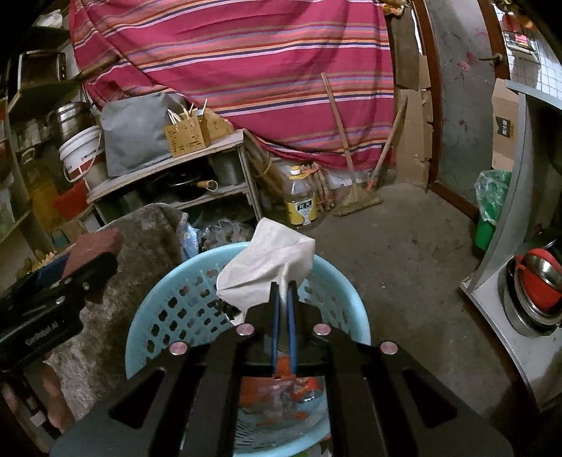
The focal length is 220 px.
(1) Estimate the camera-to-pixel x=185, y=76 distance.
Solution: roughly 0.821m
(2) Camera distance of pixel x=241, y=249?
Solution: roughly 0.281m
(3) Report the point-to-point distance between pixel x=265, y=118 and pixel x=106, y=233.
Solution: roughly 0.946m
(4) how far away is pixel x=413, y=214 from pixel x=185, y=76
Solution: roughly 1.476m
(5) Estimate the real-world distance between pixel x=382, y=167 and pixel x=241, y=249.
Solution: roughly 1.350m
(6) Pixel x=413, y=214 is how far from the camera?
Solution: roughly 1.103m
